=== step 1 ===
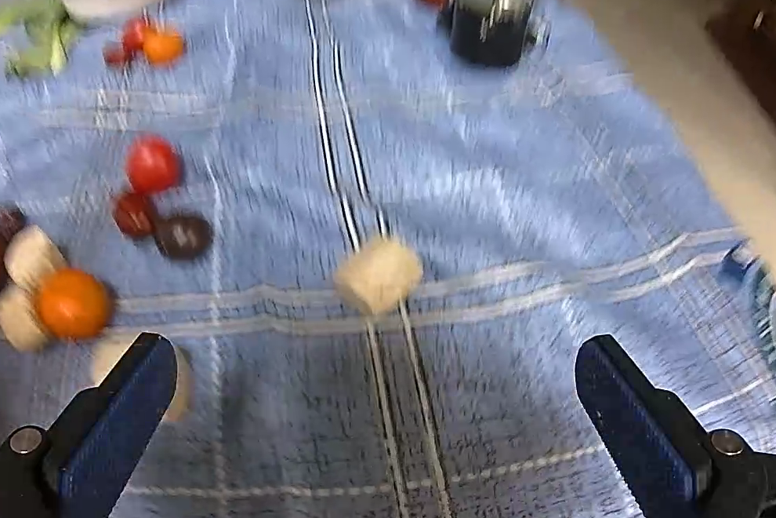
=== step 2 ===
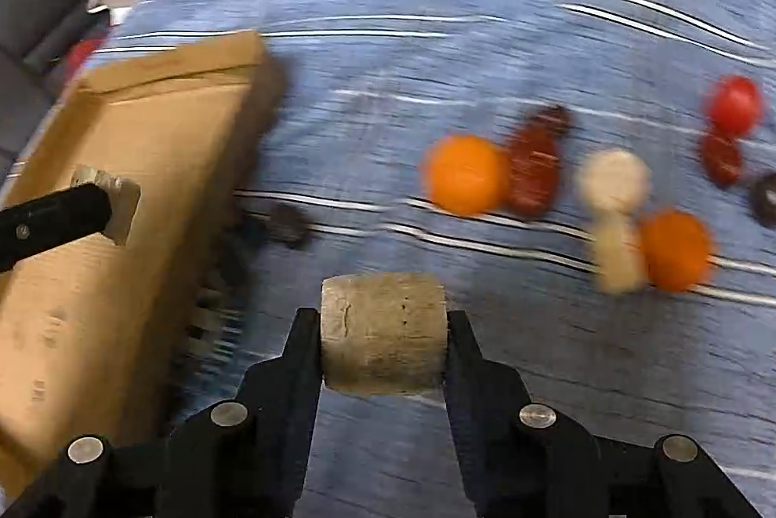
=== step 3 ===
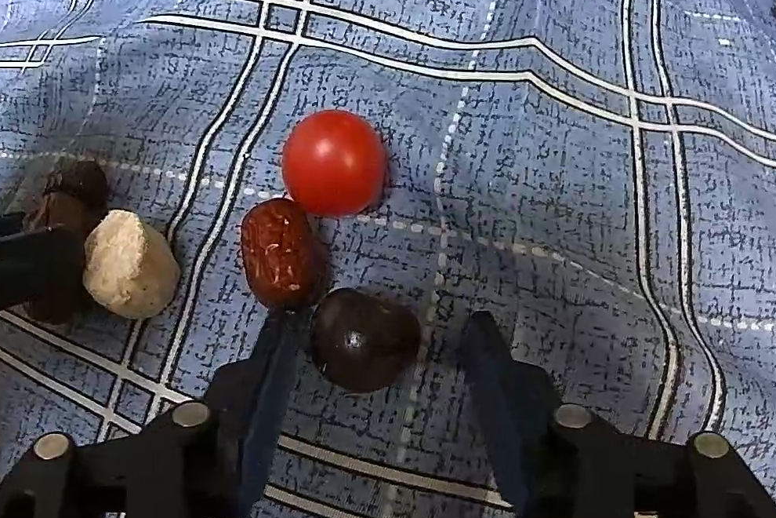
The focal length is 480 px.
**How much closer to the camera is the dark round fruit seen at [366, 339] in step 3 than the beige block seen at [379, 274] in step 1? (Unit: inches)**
3.4 in

